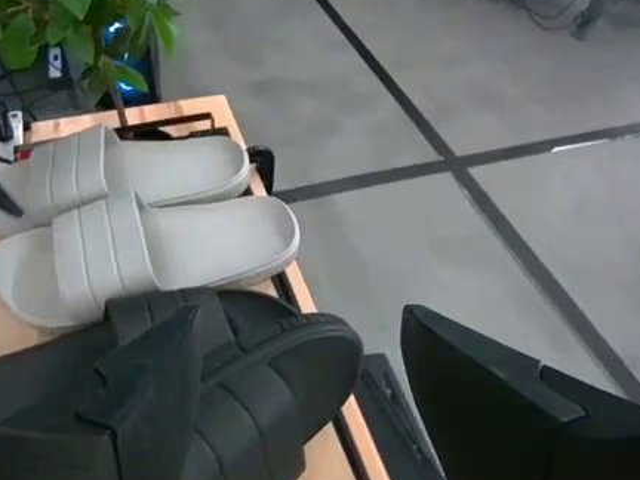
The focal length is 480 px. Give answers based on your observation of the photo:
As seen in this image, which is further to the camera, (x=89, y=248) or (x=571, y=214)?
(x=571, y=214)

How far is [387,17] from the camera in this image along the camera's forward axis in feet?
9.268

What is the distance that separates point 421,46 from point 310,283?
65.95 inches

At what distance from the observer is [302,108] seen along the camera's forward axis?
220.4 centimetres

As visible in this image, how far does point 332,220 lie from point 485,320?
0.621m

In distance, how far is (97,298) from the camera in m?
0.339

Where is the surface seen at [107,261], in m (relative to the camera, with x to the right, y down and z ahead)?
(-0.158, 0.016, 0.344)

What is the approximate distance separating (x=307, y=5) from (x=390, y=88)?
0.876m

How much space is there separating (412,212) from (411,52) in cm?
115.5

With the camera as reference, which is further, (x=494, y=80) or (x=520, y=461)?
(x=494, y=80)

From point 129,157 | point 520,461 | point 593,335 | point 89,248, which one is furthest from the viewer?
point 593,335

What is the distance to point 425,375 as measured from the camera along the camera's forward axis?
0.096 meters

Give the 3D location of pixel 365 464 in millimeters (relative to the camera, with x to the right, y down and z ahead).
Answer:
(40, 202, 439)

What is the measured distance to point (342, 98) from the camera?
2286 millimetres

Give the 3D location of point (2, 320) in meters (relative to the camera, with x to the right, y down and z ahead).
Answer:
(-0.364, 0.093, 0.515)

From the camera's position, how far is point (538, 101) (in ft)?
8.042

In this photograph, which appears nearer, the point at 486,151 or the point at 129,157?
the point at 129,157

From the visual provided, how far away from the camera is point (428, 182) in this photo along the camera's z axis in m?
1.999

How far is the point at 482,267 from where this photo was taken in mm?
1765

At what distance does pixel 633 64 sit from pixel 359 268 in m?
2.153

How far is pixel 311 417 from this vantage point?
0.970 ft

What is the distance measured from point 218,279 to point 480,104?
2274 mm

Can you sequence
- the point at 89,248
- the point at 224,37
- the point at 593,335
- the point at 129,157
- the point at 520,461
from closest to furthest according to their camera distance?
the point at 520,461
the point at 89,248
the point at 129,157
the point at 593,335
the point at 224,37
